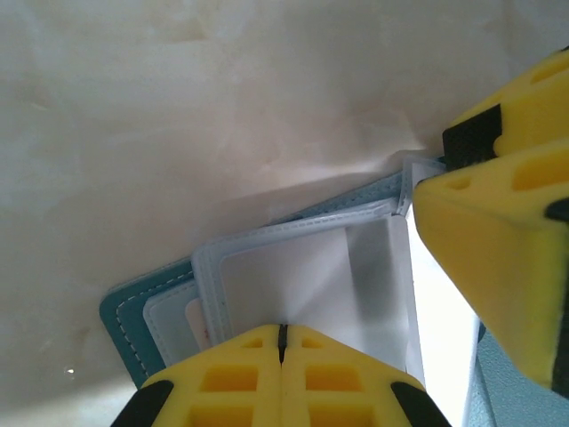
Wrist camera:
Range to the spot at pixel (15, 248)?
The spot at pixel (15, 248) lies at roughly 8.0 cm from the camera.
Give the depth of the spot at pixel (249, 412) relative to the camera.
From the viewpoint of this photo, the spot at pixel (249, 412) is 5.8 cm away.
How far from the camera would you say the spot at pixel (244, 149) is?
The distance between the lens and the spot at pixel (244, 149) is 9.2 cm.
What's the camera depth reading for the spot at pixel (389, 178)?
The spot at pixel (389, 178) is at a depth of 10.6 cm.
